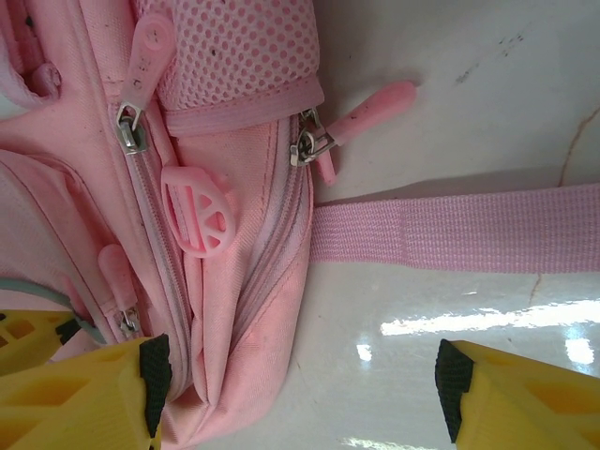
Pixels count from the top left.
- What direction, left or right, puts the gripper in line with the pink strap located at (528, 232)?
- right
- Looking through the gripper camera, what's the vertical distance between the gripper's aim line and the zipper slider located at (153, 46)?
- up 71 mm
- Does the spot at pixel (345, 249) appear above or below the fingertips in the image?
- above
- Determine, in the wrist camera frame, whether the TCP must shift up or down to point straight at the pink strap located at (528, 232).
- up
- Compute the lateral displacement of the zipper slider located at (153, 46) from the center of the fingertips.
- left 48 mm
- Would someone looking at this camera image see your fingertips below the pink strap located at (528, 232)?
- yes
